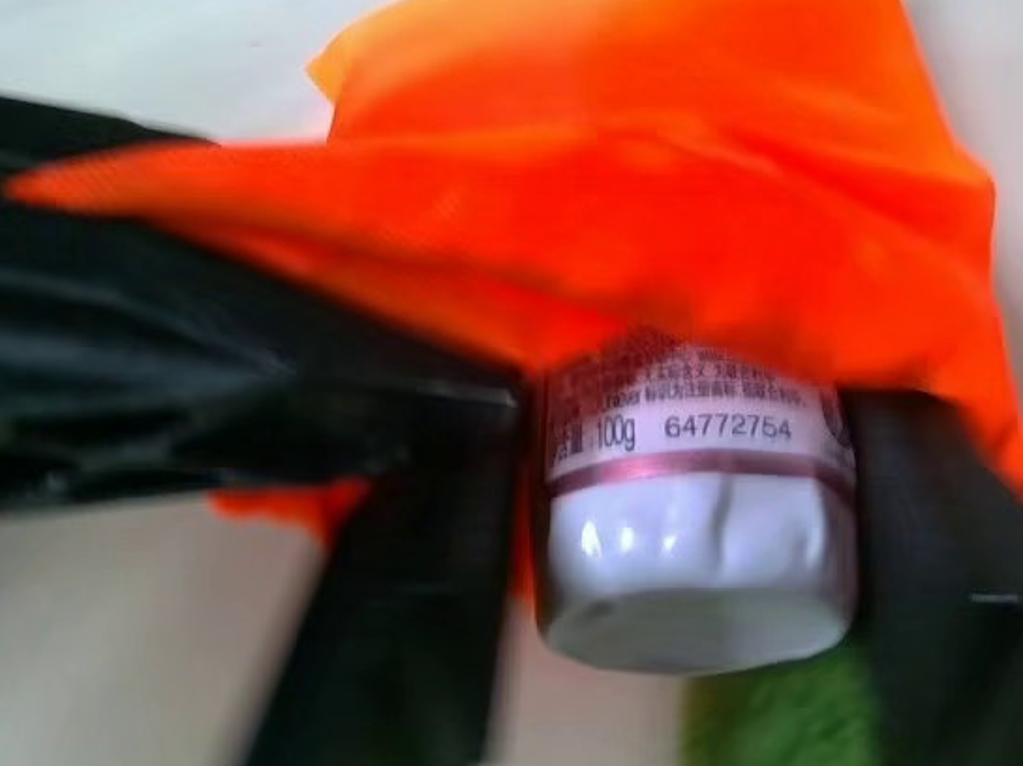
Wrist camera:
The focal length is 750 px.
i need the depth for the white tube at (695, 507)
6.5 cm
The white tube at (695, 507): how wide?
3.0 cm
